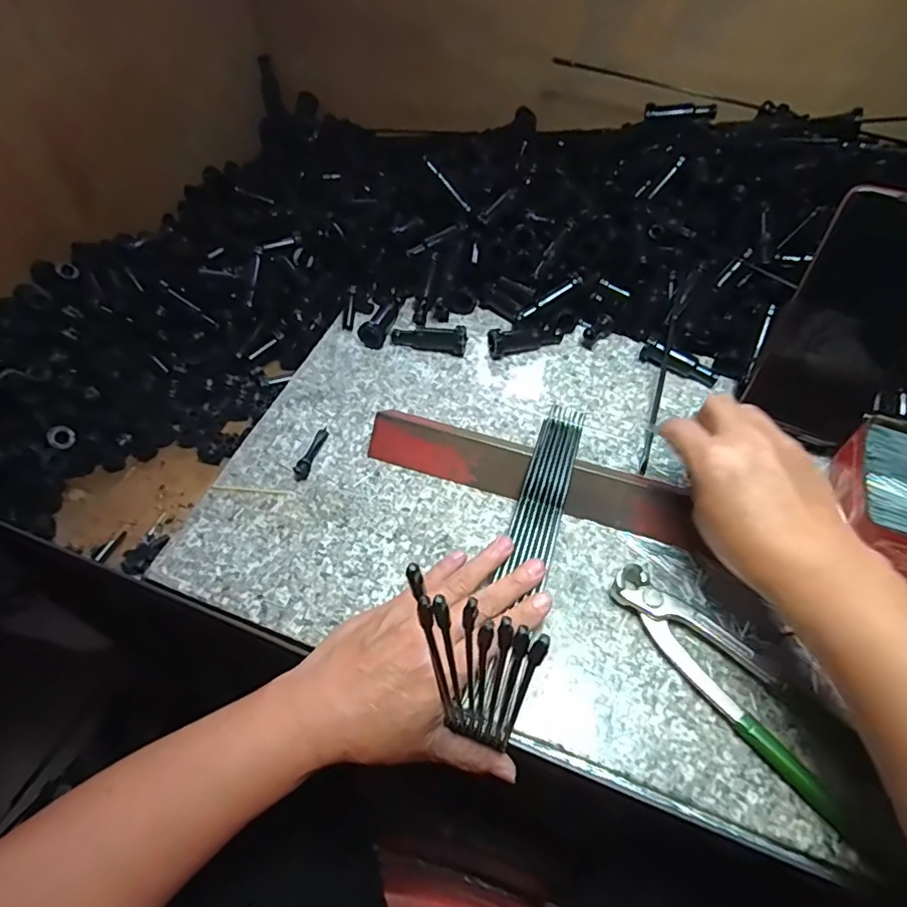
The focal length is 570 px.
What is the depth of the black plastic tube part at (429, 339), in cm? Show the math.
Edges: (392, 330), (466, 343)
True size ≈ 6.7 cm
Size in the image = √((466 - 392)² + (343 - 330)²) = 75 px
Distance = focal length · true size / size in the image = 570 · 6.7 / 75 = 50.9 cm
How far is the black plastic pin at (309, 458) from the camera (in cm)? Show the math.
Edges: (324, 428), (297, 482)
True size ≈ 4.7 cm
Size in the image = √((324 - 297)² + (482 - 428)²) = 60 px
Distance = focal length · true size / size in the image = 570 · 4.7 / 60 = 44.6 cm
